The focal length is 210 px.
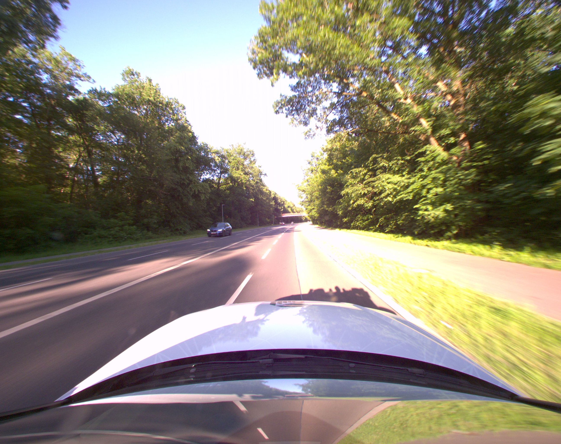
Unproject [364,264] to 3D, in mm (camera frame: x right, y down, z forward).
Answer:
(2752, 1479, 7214)

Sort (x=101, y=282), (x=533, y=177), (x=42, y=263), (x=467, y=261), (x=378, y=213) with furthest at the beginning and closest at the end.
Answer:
1. (x=378, y=213)
2. (x=42, y=263)
3. (x=533, y=177)
4. (x=467, y=261)
5. (x=101, y=282)

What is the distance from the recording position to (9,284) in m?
5.67

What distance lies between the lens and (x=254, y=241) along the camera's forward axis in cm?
1662

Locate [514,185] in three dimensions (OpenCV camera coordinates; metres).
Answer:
(8.05, -1.24, 7.36)

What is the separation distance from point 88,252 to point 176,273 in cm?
969

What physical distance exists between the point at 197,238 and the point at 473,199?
70.4 ft

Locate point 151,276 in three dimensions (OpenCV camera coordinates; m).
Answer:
(-3.91, 1.62, 6.16)

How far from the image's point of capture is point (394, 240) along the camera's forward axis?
13.8m

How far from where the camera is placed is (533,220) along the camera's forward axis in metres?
7.89

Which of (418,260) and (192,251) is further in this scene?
(192,251)

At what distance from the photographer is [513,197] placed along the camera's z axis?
835 centimetres

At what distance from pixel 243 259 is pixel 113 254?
25.2ft

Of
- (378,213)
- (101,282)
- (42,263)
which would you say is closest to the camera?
(101,282)

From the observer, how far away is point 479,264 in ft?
21.4

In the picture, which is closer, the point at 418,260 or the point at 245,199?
the point at 418,260

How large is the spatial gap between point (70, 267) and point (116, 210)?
17.4m

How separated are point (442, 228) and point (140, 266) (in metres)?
14.6

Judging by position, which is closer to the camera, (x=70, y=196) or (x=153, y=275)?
(x=153, y=275)

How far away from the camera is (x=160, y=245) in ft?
48.6

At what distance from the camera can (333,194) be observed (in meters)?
26.7

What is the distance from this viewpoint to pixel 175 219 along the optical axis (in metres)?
28.7

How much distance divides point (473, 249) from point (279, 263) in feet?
25.2
